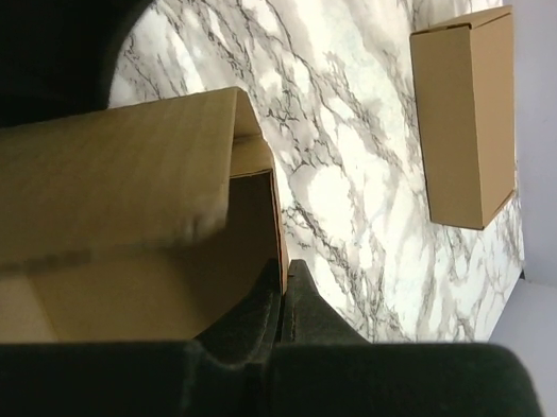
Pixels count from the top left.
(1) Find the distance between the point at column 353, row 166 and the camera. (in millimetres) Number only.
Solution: 311
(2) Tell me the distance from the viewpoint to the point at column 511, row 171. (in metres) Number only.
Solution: 0.409
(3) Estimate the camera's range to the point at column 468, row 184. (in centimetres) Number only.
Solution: 36.2
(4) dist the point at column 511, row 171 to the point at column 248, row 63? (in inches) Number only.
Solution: 12.3
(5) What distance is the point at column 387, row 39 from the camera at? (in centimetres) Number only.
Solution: 32.1
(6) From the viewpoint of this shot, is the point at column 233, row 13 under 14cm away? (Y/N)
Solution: N
